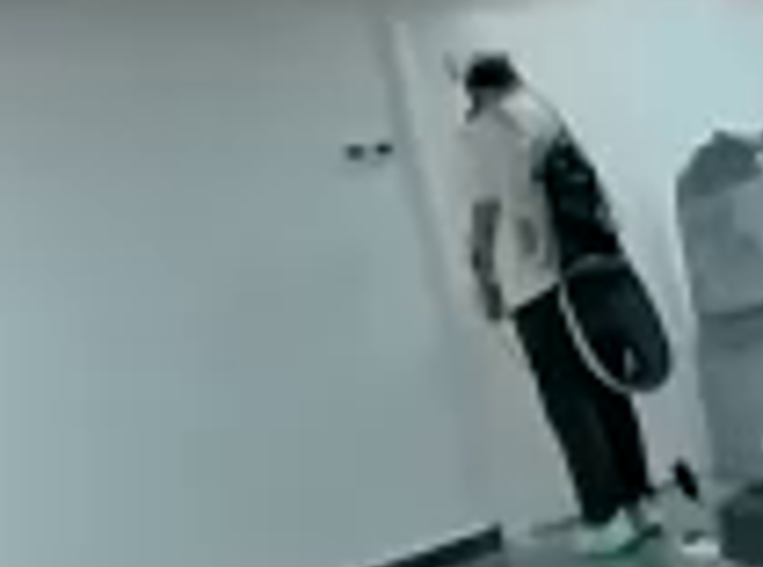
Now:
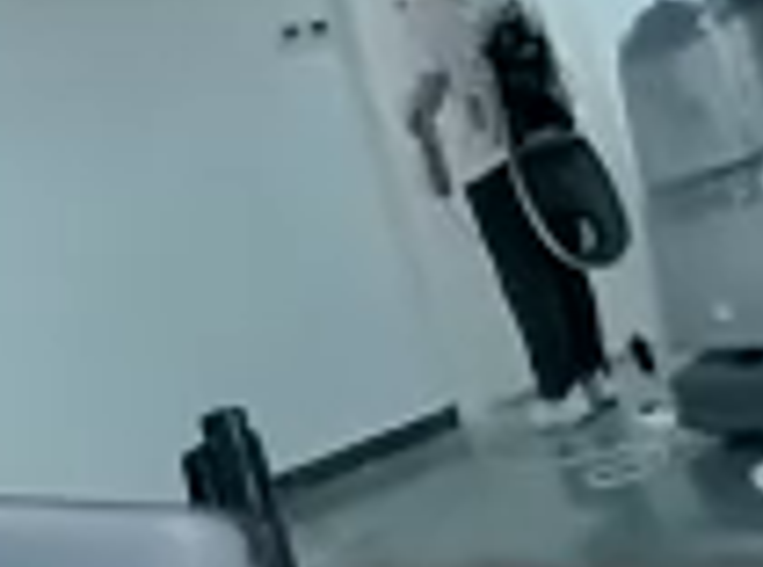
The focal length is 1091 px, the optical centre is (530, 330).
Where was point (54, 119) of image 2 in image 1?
[120, 224]
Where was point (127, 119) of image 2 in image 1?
[191, 229]
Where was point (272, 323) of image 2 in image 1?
[321, 435]
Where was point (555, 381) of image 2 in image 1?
[599, 506]
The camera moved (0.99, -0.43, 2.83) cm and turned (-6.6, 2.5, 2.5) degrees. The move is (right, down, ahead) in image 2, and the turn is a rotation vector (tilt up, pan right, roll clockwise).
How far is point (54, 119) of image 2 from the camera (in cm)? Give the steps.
In image 1: (120, 224)
Lens distortion: too large to triangulate
Depth by eye ≈ 328.0 cm
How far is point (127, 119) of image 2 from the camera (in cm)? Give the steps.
In image 1: (191, 229)
Lens distortion: too large to triangulate
Depth by eye ≈ 339.8 cm
